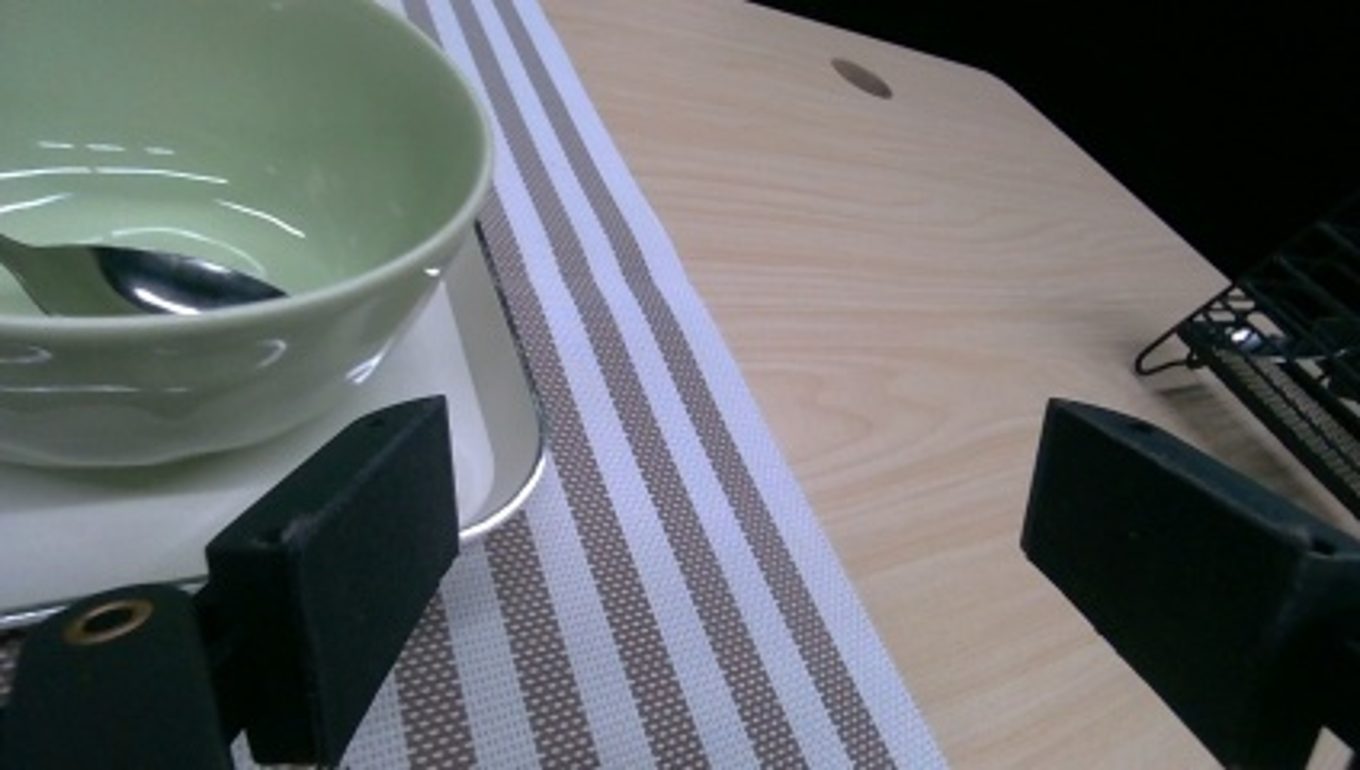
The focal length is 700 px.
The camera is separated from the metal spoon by 119 mm.
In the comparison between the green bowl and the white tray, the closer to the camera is the white tray.
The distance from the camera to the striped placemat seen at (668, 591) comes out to 168 mm.
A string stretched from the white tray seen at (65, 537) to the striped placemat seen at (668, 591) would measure 118 mm.
